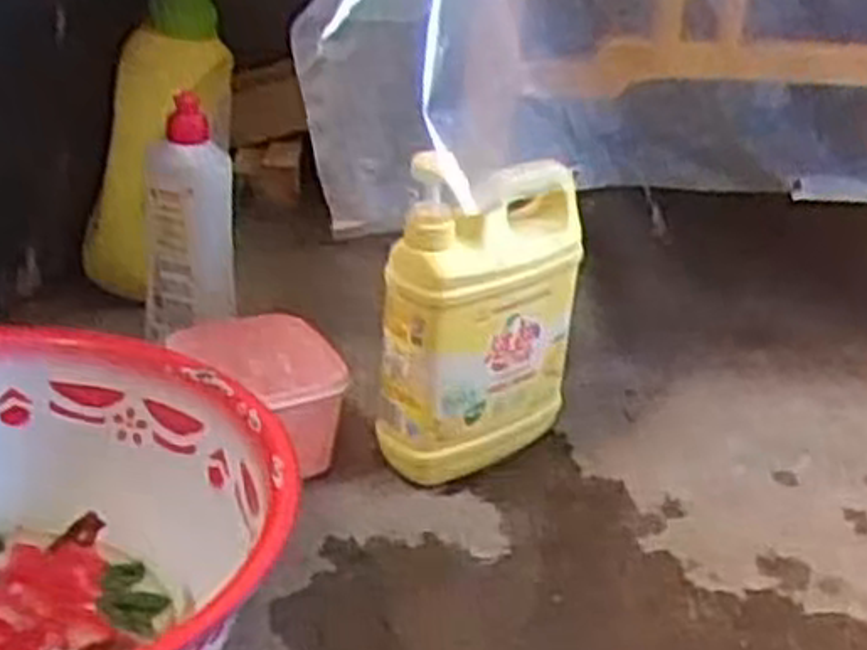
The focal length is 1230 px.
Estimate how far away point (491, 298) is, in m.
0.846
